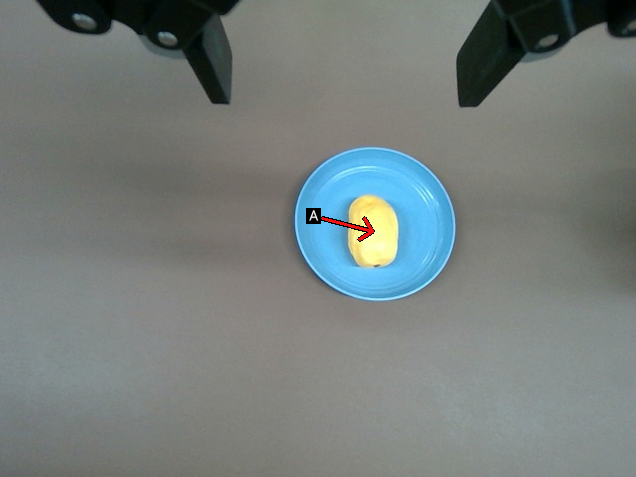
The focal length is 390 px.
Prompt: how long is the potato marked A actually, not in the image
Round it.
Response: 8 centimetres.

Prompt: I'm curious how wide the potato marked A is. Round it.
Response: 6 centimetres.

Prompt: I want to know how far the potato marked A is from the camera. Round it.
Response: 44 centimetres.

